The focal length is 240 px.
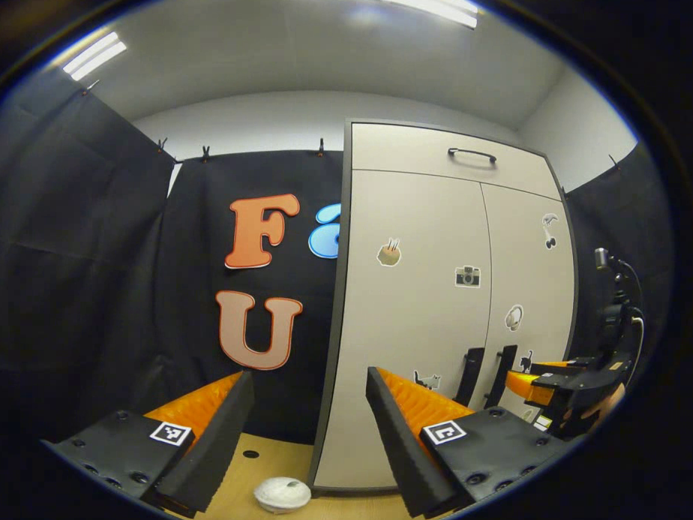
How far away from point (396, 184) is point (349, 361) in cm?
35.3

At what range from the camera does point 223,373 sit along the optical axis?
0.74 m

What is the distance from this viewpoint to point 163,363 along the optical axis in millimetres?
624

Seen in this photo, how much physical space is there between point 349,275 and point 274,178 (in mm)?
704

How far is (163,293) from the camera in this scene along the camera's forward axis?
68.5cm

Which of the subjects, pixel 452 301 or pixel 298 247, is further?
pixel 298 247

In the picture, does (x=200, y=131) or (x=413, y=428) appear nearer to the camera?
(x=413, y=428)

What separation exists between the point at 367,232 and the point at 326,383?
29.3cm

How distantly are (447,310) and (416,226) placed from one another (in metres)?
0.16

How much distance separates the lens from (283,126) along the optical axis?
151.8cm

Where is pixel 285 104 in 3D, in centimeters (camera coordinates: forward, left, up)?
(158.0, 44.7, 149.7)

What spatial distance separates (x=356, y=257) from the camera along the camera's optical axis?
1.264 ft

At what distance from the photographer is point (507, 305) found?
351 mm

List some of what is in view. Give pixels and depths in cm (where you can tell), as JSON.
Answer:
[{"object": "wooden floor", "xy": [248, 470]}, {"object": "handles", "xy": [502, 374]}, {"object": "cabinet", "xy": [413, 304], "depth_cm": 36.5}]

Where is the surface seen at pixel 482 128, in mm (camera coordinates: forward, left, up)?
(1703, -1386, 1404)

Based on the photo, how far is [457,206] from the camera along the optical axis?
394 millimetres

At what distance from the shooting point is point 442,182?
40.6 centimetres

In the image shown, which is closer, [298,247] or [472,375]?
[472,375]
